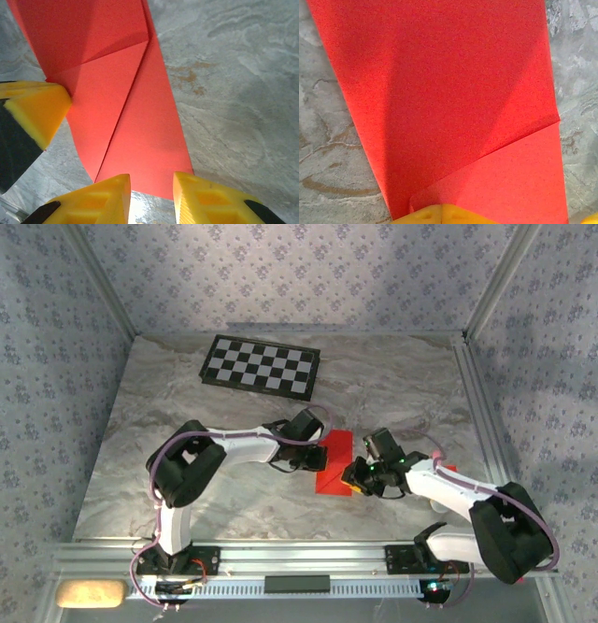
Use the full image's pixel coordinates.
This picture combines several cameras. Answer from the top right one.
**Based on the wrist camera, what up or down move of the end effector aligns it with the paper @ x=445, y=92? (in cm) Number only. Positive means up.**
+4.8

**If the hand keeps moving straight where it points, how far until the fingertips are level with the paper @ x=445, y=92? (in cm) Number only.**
1.5

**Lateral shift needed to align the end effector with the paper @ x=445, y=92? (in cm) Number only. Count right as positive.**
+0.2

